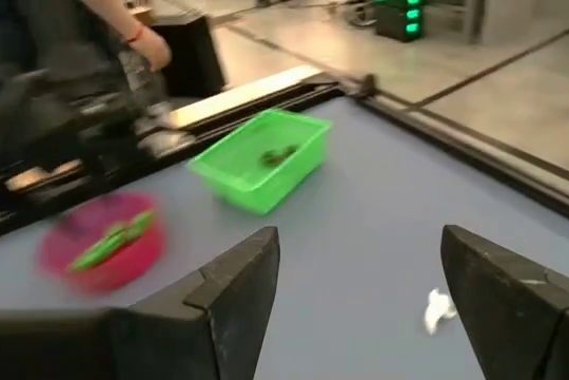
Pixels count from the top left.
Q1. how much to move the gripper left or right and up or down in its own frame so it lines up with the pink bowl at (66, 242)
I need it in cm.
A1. left 30.1 cm, down 13.3 cm

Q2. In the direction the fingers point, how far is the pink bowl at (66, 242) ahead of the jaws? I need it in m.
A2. about 0.235 m

